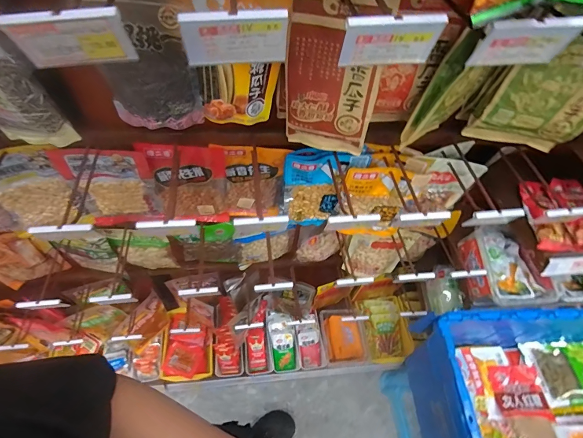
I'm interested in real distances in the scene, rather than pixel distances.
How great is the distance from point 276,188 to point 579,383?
2.973 ft

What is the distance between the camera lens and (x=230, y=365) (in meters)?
1.154

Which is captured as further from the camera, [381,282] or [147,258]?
[381,282]

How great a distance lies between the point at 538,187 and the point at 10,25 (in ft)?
2.865

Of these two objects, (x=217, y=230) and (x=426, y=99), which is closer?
(x=426, y=99)

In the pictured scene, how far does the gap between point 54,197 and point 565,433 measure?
4.121 feet

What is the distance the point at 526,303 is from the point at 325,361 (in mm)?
653

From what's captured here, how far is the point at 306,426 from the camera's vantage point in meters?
1.266

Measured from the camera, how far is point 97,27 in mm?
244

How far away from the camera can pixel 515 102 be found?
558 mm

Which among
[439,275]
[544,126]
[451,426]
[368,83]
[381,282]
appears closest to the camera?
[368,83]

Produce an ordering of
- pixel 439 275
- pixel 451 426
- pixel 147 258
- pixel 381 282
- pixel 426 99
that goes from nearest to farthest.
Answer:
1. pixel 426 99
2. pixel 451 426
3. pixel 147 258
4. pixel 439 275
5. pixel 381 282

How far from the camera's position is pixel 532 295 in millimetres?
791

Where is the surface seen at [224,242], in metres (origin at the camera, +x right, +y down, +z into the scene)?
(-0.182, 0.062, 0.896)

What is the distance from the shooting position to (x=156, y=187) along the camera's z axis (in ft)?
2.165

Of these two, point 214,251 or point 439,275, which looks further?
point 439,275

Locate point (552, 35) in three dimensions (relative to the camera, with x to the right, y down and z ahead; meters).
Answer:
(0.223, -0.158, 0.299)

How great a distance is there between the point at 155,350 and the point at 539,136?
119.2 cm

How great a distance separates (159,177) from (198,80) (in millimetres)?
234

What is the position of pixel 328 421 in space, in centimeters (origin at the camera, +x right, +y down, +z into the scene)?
(13.6, 77.0, 128.6)

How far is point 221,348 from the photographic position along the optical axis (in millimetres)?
1118

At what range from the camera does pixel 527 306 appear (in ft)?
2.522

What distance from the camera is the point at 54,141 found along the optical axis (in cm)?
52.0
